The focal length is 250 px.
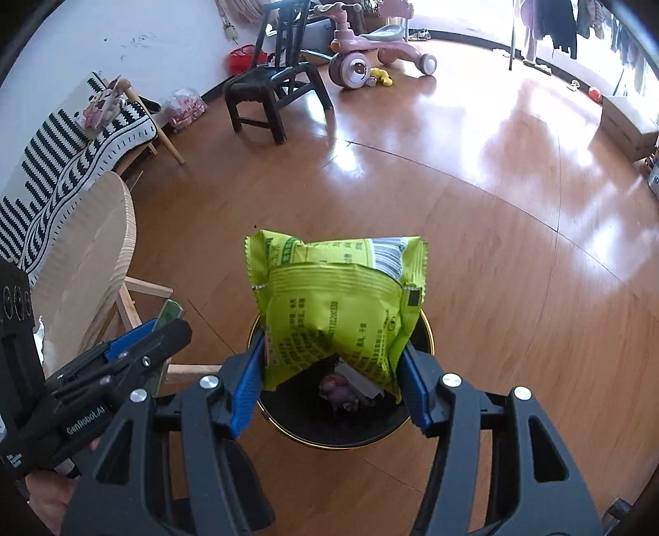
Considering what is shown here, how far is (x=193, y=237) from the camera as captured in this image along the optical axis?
2.737 ft

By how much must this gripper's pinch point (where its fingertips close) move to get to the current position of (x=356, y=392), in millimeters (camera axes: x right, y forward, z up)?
(50, 325, -202)

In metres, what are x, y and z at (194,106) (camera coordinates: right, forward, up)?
(-1.036, 1.425, 1.247)

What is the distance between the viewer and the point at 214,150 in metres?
1.117

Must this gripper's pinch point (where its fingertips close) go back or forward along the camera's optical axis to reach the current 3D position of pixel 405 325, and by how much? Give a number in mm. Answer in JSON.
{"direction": "back", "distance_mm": 32}

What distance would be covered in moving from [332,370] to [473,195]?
0.643 m

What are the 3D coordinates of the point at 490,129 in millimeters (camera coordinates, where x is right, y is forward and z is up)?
(691, 805, 608)

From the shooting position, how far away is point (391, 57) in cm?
118.6

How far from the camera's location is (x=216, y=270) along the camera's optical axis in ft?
2.415

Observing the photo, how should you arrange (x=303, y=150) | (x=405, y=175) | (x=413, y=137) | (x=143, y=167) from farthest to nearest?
(x=143, y=167)
(x=303, y=150)
(x=413, y=137)
(x=405, y=175)

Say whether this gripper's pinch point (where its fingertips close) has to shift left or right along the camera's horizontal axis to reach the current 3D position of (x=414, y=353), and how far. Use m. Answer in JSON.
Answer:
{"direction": "right", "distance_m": 0.033}

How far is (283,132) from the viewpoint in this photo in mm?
952

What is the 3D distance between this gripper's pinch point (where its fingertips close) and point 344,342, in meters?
0.042

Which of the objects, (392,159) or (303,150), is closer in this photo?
(392,159)

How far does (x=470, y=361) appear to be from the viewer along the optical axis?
1.569ft

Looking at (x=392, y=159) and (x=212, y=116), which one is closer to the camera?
(x=392, y=159)

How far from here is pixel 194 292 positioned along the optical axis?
0.720 meters

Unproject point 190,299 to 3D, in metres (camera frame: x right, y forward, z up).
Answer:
(-0.442, 0.711, -0.089)

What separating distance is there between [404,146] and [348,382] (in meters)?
0.797

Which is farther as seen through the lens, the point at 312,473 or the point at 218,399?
the point at 312,473

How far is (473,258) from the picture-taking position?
1.921 ft

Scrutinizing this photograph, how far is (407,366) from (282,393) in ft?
1.178

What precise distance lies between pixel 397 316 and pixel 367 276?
0.021 m

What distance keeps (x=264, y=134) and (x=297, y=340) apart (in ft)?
3.990

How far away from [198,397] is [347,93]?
56.93 inches

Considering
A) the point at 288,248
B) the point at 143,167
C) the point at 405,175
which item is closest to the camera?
the point at 288,248

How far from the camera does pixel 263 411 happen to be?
27.8cm
